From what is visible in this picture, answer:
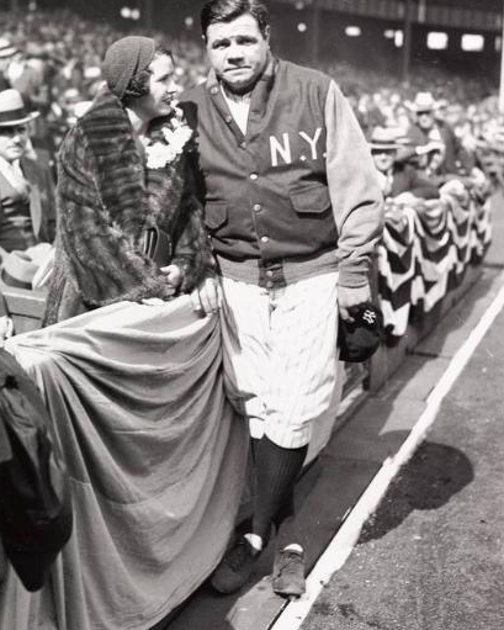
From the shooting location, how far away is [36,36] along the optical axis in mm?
21723

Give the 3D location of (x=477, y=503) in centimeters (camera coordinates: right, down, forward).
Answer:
(106, 89, 515)

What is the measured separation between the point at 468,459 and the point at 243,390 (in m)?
2.09

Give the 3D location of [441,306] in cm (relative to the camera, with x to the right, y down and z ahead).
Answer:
(162, -7, 932)

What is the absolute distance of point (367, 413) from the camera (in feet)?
21.6

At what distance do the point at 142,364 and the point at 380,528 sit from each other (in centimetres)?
175

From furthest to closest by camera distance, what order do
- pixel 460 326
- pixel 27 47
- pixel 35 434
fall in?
pixel 27 47
pixel 460 326
pixel 35 434

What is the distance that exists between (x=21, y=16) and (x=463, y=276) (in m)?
16.3

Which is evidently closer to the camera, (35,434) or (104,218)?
(35,434)

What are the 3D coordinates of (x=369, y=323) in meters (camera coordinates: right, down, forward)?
(0.44, 0.03, 4.09)

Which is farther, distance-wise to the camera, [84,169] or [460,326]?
[460,326]

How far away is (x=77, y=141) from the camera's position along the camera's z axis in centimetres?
381

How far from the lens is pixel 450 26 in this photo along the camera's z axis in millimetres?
35250

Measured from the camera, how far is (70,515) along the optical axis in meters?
2.63

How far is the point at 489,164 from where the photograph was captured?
21461 millimetres

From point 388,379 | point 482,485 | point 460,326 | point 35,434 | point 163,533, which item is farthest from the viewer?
point 460,326

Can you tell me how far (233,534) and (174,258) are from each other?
45.5 inches

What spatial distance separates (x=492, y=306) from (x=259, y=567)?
6.20 m

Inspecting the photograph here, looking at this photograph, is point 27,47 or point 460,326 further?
point 27,47

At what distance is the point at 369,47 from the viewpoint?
42732 mm

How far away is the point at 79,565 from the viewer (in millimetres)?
3137

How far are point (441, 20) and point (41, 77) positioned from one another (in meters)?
22.5

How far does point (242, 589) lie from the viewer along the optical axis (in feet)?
13.7
